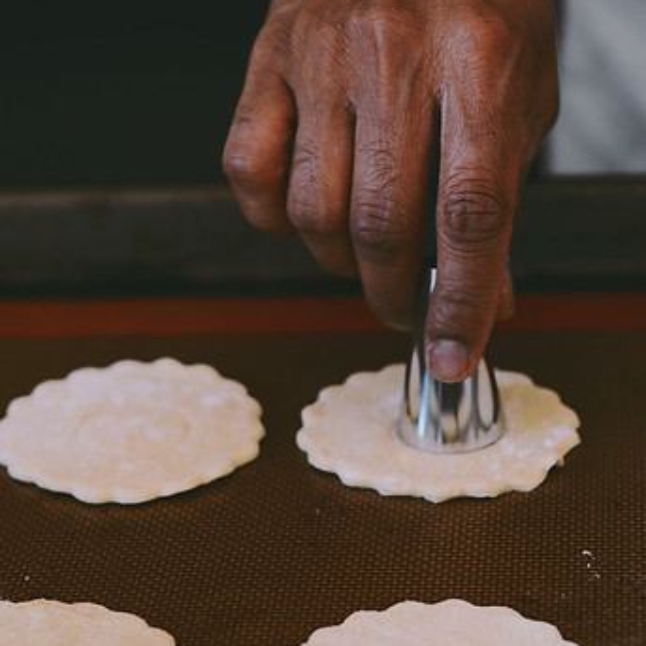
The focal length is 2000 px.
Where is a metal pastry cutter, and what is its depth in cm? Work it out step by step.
Pixel: (447, 400)
Endpoints: (424, 270), (462, 451)
Span in pixels = √((462 - 424)² + (451 - 270)²) = 185 px
Real span ≈ 6.0 cm
Distance = focal length × real span / span in pixels = 2000 × 6.0 / 185 = 64.9 cm
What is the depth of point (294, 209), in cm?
63.3
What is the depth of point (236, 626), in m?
0.574
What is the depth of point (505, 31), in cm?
62.1
